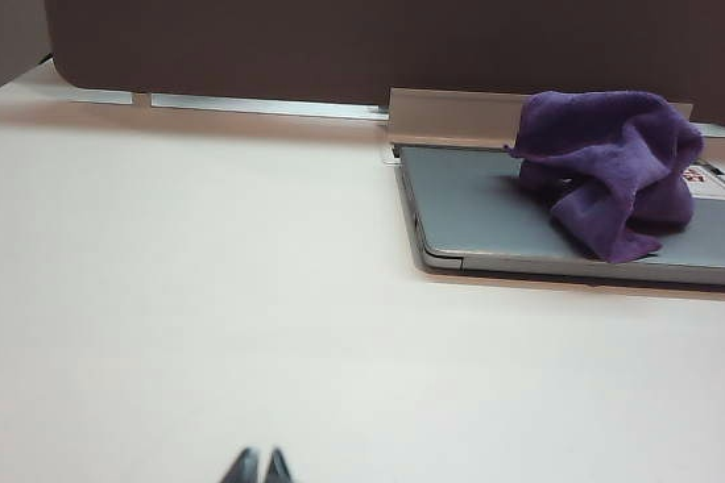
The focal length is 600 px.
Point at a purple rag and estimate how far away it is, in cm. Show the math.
Location: (613, 149)
Endpoints: (543, 93), (679, 225)
Apparent size = sqrt((679 - 543)**2 + (225 - 93)**2) = 190 px
True size ~ 15.6 cm
Depth = focal length * true size / apparent size = 600 * 15.6 / 190 = 49.3 cm
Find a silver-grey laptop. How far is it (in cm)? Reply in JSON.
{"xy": [477, 224], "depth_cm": 48.5}
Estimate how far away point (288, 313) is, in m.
0.398
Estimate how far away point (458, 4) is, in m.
0.695
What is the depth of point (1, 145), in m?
0.633
